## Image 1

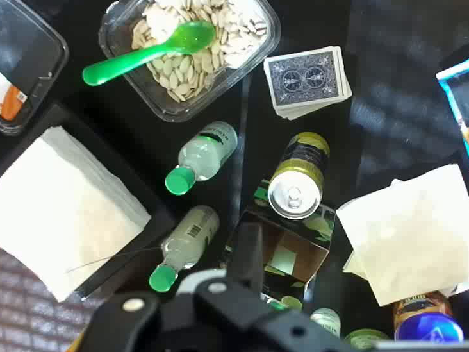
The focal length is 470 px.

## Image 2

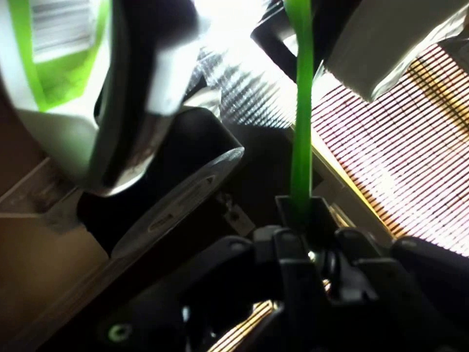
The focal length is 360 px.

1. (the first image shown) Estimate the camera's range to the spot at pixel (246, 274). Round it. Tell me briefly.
It's 0.13m away.
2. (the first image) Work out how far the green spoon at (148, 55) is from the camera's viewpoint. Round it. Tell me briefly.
Roughly 0.55m.
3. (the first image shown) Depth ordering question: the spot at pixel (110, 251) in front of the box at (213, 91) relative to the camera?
No.
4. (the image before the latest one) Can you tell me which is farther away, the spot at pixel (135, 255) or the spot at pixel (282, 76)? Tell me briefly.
It would be the spot at pixel (135, 255).
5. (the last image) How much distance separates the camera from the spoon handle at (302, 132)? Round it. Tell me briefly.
0.16m, roughly.
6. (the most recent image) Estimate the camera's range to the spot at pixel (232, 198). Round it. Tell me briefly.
I'd estimate 1.37m.
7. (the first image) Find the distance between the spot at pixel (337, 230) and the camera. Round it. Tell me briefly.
0.66m or so.
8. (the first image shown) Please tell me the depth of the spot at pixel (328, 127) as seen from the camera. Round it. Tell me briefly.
About 0.61m from the camera.
